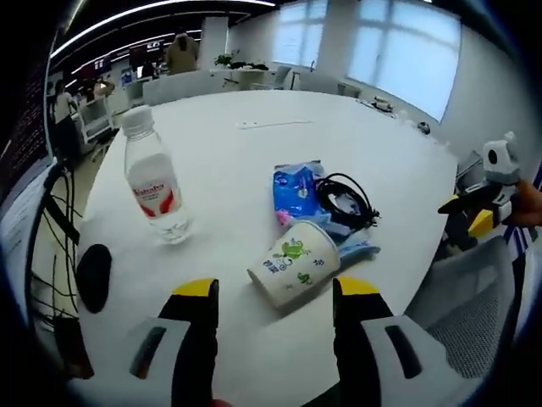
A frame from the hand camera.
less depth (the point at <229, 125> vs the blue packet located at <296, 188>) - the blue packet located at <296, 188>
farther from lens, the paper cup located at <296, 263> or the point at <236, 272> - the point at <236, 272>
spatial distance the blue packet located at <296, 188> to the point at <350, 270> - 15cm
the point at <355, 113> depth estimate - 87cm
